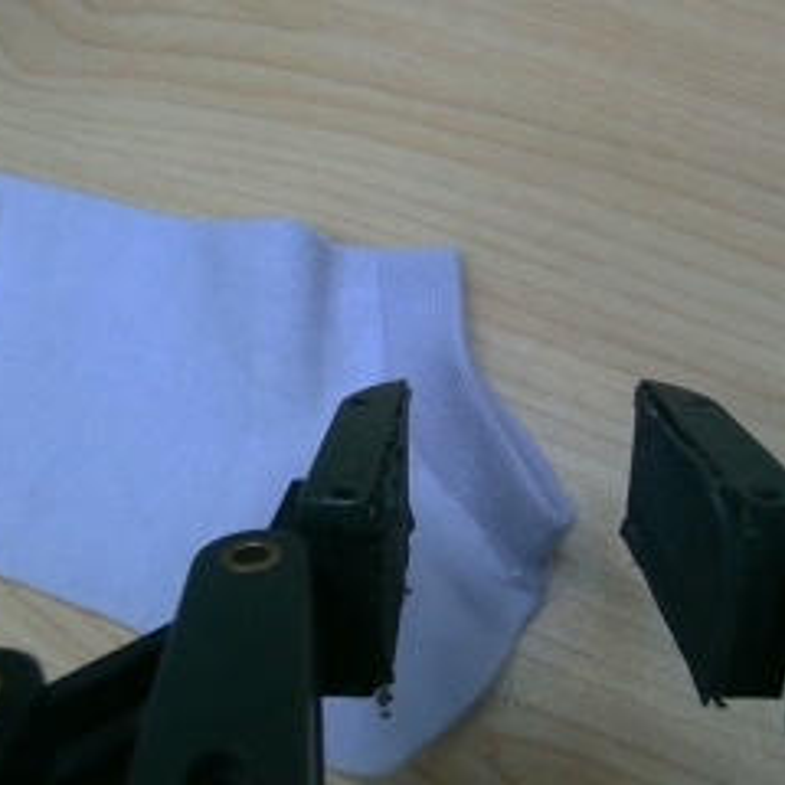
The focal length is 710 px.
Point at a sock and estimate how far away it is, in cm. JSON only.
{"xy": [70, 364], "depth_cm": 14.5}
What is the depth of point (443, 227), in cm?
15.6
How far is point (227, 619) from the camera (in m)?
0.06
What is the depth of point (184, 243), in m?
0.16
